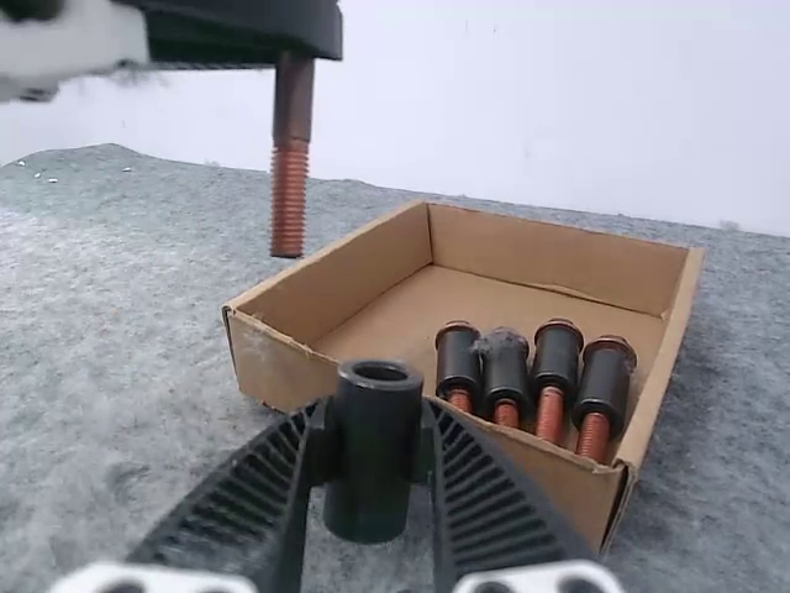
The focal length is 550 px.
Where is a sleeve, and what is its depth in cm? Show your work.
Location: (372, 470)
Edge pixels: (364, 542), (382, 361)
Apparent size = √((382 - 364)² + (542 - 361)²) = 182 px
Real size ≈ 3.7 cm
Depth = focal length × real size / apparent size = 550 × 3.7 / 182 = 11.2 cm
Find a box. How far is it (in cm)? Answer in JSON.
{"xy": [310, 278], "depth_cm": 24.2}
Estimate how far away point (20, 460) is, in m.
0.199
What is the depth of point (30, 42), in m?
0.066
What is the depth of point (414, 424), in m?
0.113
